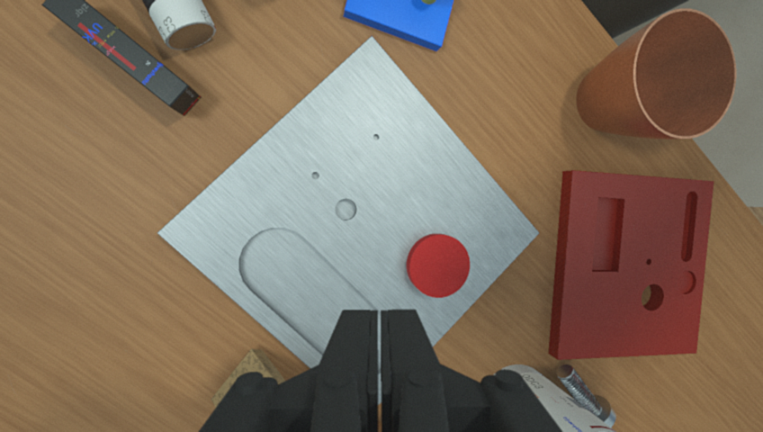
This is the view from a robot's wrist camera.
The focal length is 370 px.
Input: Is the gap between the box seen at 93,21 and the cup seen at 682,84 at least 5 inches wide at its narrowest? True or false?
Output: true
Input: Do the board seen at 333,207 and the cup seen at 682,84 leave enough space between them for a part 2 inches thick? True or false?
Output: true
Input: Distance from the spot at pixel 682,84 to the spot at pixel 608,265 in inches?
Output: 6
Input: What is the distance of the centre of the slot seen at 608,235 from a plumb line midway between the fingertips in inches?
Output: 9
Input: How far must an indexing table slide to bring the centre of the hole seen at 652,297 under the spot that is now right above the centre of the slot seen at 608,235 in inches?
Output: 3
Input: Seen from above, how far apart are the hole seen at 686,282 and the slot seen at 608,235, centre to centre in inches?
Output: 4
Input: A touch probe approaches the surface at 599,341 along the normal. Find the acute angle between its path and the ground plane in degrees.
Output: 90
